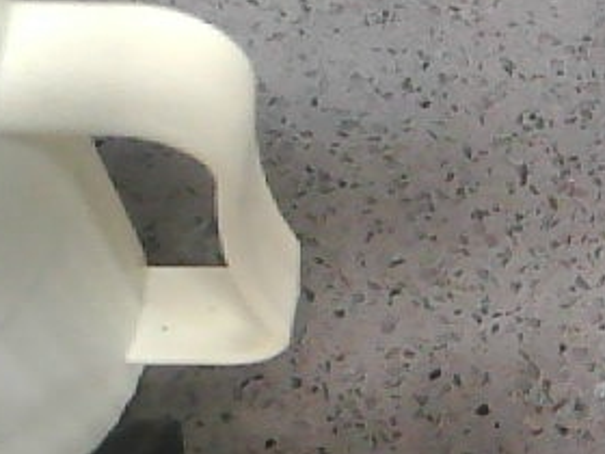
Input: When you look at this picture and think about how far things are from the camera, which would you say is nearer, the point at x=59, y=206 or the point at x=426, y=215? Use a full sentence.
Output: Of the two, the point at x=59, y=206 and the point at x=426, y=215, the one nearest the camera is the point at x=59, y=206.
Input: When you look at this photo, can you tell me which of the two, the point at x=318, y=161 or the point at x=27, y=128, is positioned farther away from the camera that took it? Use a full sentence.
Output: For the point at x=318, y=161 versus the point at x=27, y=128, the deeper object is the point at x=318, y=161.
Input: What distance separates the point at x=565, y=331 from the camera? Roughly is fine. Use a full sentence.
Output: The camera is separated from the point at x=565, y=331 by 8 inches.
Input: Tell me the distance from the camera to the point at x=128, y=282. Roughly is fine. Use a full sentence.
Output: Judging by eye, the point at x=128, y=282 is 7 inches from the camera.
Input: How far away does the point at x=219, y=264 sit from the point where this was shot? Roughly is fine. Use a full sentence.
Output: The depth of the point at x=219, y=264 is 8 inches.
